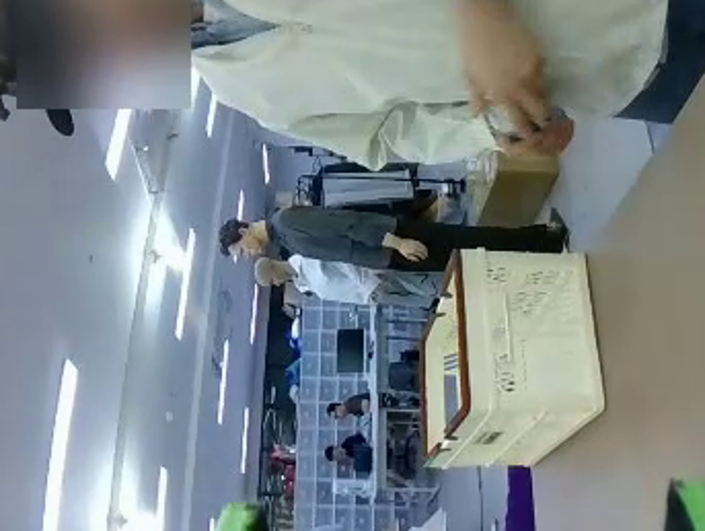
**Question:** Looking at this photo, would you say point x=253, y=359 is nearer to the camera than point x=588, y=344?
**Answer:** No.

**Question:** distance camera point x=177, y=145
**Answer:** Roughly 547.3 centimeters.

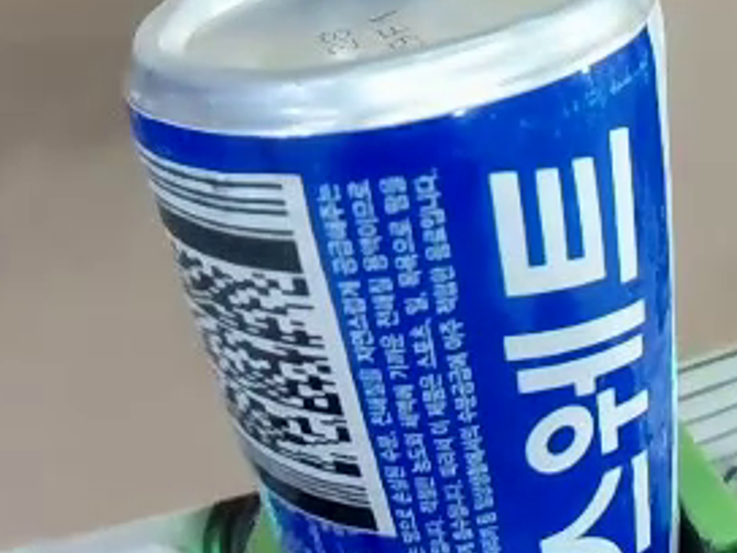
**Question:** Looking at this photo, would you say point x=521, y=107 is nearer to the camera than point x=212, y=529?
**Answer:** Yes.

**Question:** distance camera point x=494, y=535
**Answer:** Roughly 9.7 centimeters.

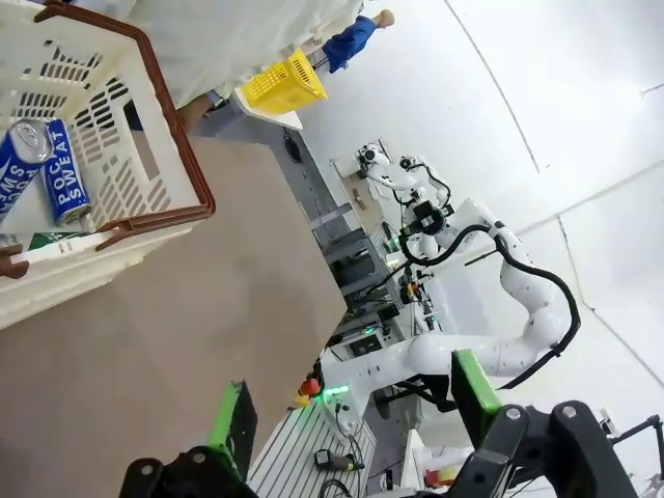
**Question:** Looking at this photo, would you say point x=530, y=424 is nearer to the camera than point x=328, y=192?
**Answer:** Yes.

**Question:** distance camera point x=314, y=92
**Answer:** Roughly 123.9 centimeters.

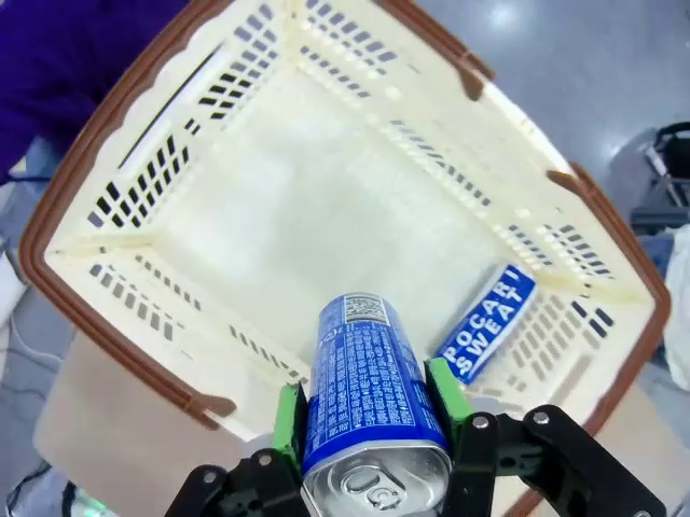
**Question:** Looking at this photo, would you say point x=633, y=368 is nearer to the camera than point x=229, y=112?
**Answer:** Yes.

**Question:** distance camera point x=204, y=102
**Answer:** Roughly 26.1 centimeters.

